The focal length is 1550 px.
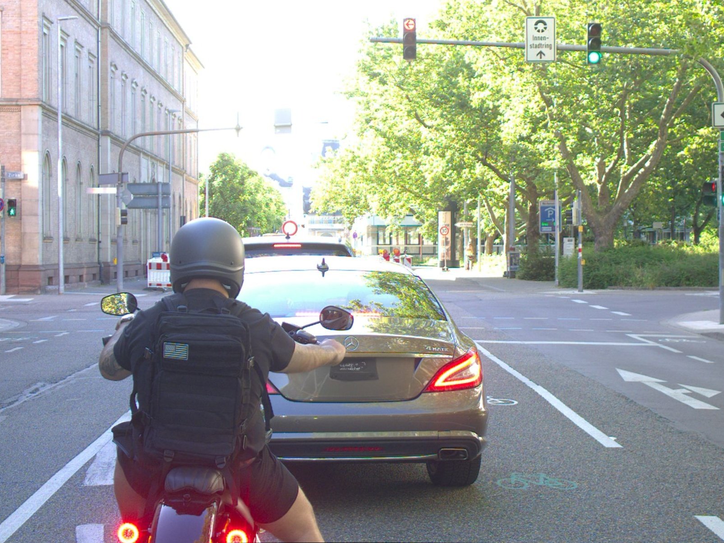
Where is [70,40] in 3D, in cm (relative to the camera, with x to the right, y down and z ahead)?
(-968, -762, 5139)

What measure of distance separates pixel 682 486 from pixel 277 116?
140 feet

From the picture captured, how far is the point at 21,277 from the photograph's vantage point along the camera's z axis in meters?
48.1

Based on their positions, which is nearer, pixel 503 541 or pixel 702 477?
pixel 503 541

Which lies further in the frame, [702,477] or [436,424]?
[702,477]

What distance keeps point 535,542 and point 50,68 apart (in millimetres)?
42188

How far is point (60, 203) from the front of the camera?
50.5m

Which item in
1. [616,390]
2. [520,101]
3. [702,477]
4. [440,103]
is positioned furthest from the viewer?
[440,103]

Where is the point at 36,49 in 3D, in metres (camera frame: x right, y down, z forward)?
(-10.14, -6.87, 48.15)

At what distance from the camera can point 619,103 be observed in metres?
51.8

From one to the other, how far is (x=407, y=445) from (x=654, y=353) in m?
15.0

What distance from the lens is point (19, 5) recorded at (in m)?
48.1

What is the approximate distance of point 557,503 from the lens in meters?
9.31

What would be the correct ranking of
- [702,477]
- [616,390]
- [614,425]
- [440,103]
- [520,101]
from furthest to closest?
[440,103], [520,101], [616,390], [614,425], [702,477]

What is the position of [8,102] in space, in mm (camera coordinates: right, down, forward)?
(-10998, -5208, 48076)

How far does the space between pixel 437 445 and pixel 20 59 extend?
41.9m

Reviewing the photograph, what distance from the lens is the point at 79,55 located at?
176 feet

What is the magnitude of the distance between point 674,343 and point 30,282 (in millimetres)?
27731

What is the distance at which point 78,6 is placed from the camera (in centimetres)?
5298

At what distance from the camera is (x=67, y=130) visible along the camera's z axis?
5106cm

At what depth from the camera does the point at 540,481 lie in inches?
398

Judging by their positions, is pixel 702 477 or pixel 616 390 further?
pixel 616 390

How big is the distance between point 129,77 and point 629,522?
56.4 m
